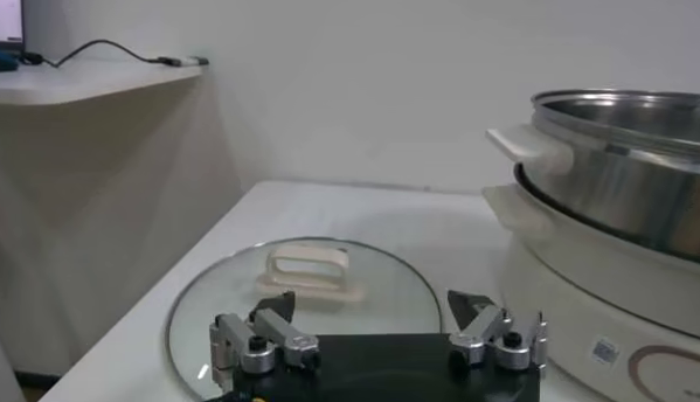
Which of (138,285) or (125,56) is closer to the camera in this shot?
(125,56)

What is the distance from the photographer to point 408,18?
0.610 m

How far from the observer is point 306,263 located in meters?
0.414

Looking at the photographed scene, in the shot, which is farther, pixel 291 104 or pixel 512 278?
pixel 291 104

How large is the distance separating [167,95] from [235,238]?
0.349 m

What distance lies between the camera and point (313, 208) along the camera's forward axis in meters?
0.641

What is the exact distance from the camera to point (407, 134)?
2.253 ft

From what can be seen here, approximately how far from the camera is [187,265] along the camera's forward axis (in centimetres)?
48.3

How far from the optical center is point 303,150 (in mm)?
724

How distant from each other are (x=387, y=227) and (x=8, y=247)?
0.939 metres

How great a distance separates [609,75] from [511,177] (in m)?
0.215

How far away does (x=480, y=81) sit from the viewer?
63.3 centimetres

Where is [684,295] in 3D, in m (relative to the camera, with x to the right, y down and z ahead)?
(0.219, 0.062, 0.246)

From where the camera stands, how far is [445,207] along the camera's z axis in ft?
2.150

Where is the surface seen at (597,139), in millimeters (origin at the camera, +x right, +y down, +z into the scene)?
(172, -42, 264)

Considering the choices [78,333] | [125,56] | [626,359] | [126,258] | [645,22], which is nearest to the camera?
[626,359]

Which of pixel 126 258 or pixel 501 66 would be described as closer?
pixel 501 66

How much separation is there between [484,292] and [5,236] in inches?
42.42

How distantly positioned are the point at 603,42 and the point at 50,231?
1.161m

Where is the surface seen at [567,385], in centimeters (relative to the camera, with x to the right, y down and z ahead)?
(18.9, 16.0, 32.6)

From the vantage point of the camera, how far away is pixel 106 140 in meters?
0.767

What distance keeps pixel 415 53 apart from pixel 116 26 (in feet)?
1.724

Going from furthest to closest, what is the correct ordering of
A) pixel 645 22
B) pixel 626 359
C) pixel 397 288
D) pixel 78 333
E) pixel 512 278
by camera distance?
pixel 78 333
pixel 645 22
pixel 397 288
pixel 512 278
pixel 626 359
